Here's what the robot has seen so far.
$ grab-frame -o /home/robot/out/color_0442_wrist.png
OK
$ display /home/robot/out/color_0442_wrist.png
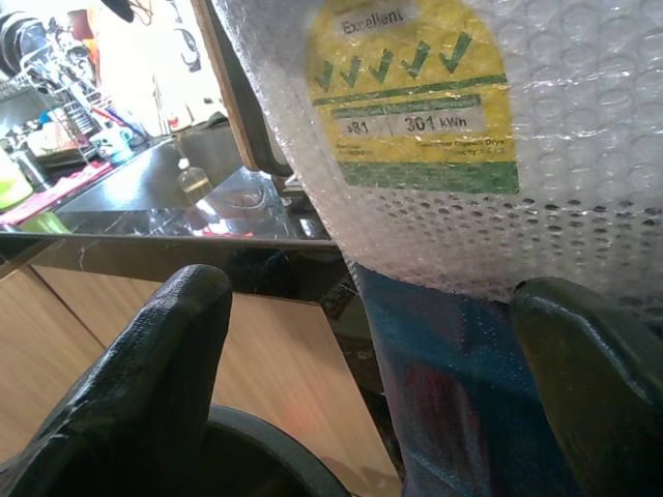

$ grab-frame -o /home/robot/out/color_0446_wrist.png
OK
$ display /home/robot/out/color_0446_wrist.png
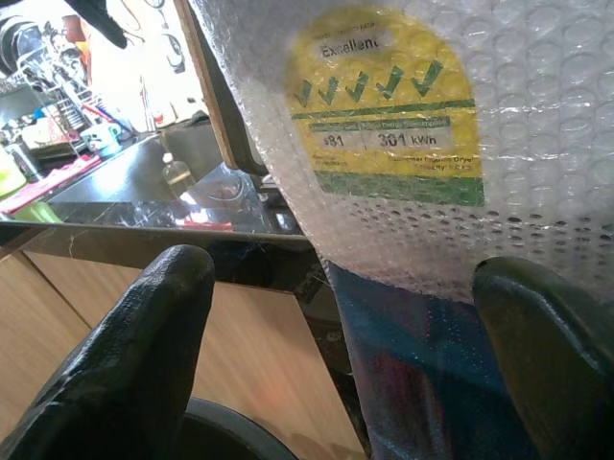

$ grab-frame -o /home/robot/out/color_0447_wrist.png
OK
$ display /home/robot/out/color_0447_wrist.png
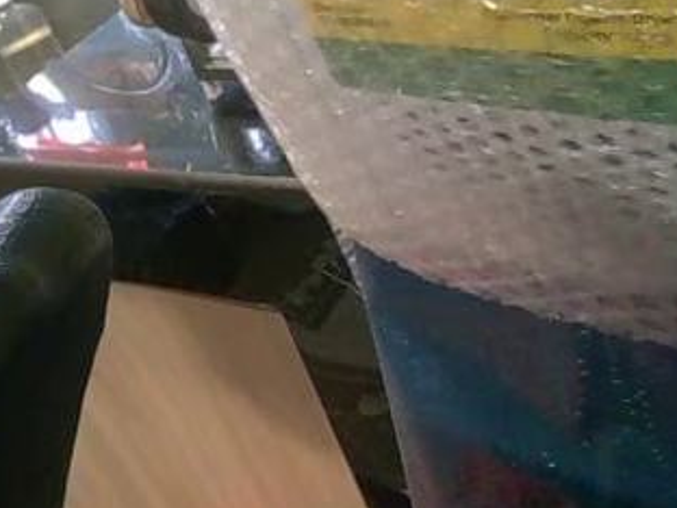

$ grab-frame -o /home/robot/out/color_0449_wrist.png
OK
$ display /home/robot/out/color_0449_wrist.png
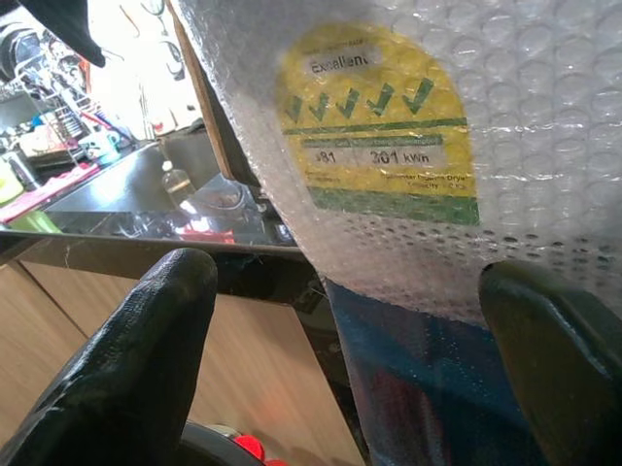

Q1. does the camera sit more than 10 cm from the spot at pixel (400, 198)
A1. yes

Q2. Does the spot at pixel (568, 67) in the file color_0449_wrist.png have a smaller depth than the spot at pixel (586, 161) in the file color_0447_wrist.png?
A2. yes

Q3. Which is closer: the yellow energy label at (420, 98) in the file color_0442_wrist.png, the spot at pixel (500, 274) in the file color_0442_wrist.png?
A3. yellow energy label at (420, 98) in the file color_0442_wrist.png

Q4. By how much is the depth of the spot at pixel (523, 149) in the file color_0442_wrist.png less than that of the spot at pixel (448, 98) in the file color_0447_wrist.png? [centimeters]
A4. 3.5

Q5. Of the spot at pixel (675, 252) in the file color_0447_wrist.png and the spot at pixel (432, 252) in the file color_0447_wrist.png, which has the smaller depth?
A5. spot at pixel (675, 252) in the file color_0447_wrist.png

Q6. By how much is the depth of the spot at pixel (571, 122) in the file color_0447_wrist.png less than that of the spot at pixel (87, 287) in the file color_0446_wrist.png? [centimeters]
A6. 75.2

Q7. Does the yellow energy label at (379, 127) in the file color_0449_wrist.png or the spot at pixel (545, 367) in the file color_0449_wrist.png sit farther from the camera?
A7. yellow energy label at (379, 127) in the file color_0449_wrist.png

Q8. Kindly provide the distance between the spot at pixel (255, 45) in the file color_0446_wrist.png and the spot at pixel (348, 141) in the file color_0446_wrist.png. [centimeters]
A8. 5.2

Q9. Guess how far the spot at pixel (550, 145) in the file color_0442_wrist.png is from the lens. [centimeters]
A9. 12.7

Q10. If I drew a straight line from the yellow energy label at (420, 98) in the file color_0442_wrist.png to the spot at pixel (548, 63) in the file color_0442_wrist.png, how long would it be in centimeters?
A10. 3.9

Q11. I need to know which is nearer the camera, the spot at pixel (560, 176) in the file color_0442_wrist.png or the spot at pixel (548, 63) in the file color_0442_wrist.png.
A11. spot at pixel (548, 63) in the file color_0442_wrist.png

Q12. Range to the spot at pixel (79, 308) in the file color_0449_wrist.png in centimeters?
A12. 97.2

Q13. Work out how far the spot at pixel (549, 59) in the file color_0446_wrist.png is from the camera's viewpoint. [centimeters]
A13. 10.2

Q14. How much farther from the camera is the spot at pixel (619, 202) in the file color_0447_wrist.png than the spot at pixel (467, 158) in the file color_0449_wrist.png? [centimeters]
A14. 3.9

